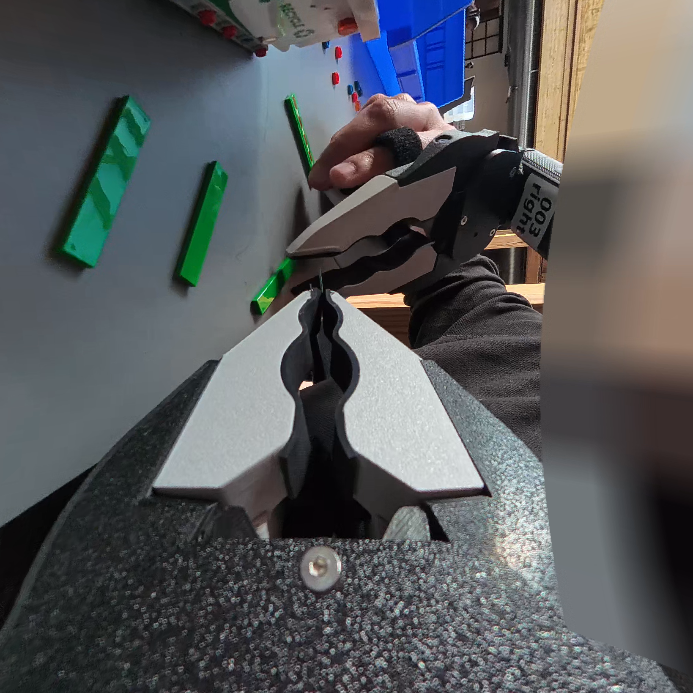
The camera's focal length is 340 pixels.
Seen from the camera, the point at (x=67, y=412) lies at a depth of 7.6 centimeters.
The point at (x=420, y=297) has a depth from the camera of 47.1 centimeters.
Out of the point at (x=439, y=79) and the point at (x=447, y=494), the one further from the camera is the point at (x=439, y=79).
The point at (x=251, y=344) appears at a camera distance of 10.1 centimeters.
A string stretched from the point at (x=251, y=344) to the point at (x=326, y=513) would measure 14.8 centimeters.
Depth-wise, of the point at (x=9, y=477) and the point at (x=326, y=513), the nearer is the point at (x=9, y=477).
